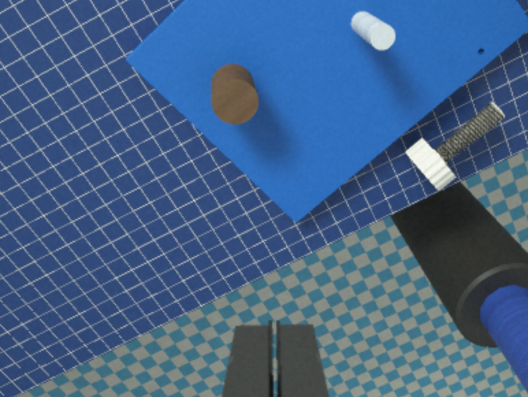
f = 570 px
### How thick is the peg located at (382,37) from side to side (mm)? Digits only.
15

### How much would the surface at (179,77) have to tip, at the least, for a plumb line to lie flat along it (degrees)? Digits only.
90

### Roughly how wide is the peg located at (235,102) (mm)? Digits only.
29

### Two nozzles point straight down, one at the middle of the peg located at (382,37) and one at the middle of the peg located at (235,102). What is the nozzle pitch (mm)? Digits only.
96

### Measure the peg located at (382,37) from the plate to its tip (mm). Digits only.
50

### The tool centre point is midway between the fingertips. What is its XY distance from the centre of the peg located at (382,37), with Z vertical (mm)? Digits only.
90

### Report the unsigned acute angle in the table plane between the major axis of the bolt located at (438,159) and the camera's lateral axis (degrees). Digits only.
42

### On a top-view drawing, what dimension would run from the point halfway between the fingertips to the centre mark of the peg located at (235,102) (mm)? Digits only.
27

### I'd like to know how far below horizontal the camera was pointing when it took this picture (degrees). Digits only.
63

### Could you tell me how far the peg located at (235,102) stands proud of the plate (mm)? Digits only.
39

